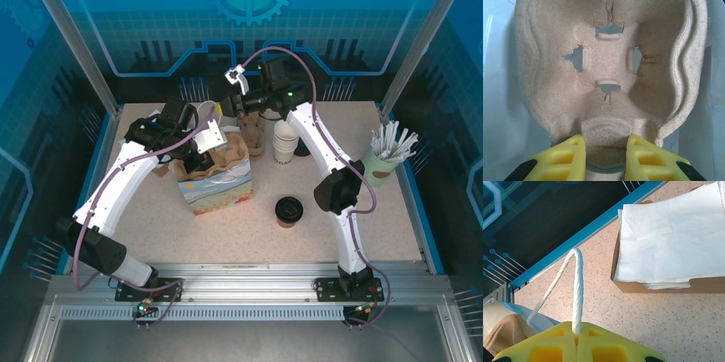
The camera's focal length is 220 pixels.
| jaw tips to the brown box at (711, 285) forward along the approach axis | 0.217m |
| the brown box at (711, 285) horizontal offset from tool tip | right by 0.218m |
